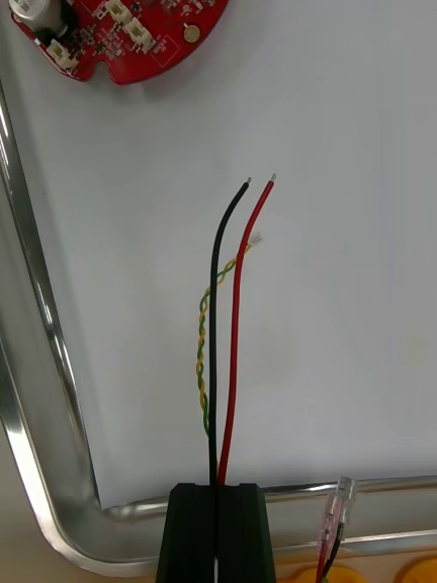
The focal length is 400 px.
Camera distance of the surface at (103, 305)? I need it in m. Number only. 0.189
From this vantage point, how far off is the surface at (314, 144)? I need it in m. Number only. 0.169
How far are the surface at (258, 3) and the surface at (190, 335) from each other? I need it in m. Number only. 0.141
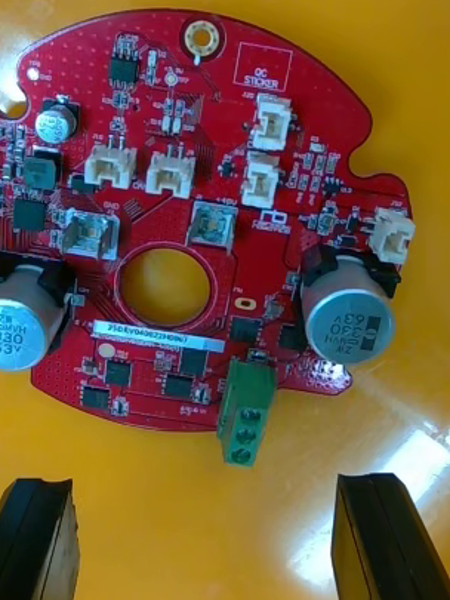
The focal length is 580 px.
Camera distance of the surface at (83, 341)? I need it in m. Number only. 0.127
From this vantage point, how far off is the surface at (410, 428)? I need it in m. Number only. 0.141
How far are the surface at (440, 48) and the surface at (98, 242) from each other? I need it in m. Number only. 0.078
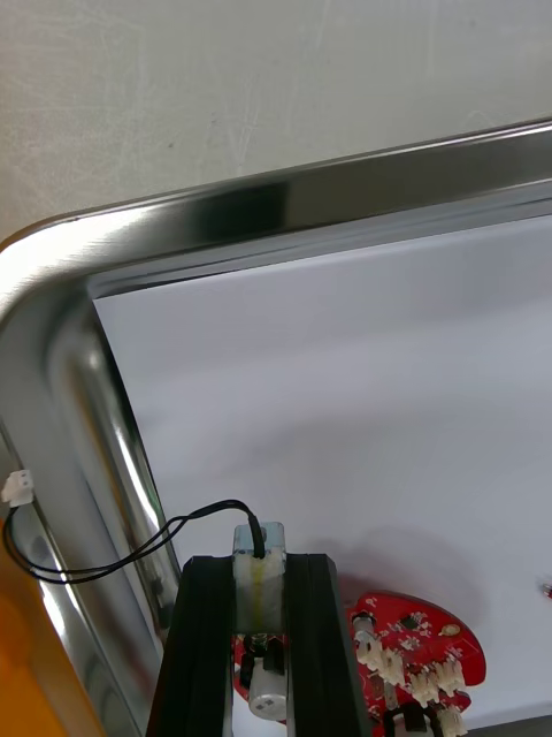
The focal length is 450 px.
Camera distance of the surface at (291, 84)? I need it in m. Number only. 0.108
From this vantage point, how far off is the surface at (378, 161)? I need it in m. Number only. 0.087
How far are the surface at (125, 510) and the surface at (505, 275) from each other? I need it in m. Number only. 0.130
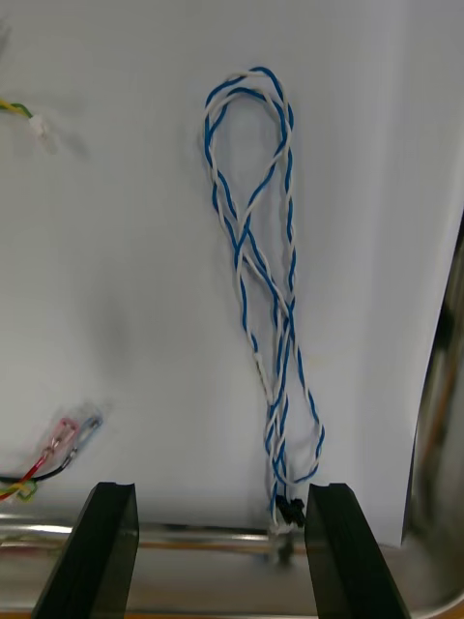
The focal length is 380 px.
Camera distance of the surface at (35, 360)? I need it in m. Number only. 0.133
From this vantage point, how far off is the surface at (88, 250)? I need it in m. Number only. 0.120
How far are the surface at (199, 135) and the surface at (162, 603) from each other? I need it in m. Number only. 0.157
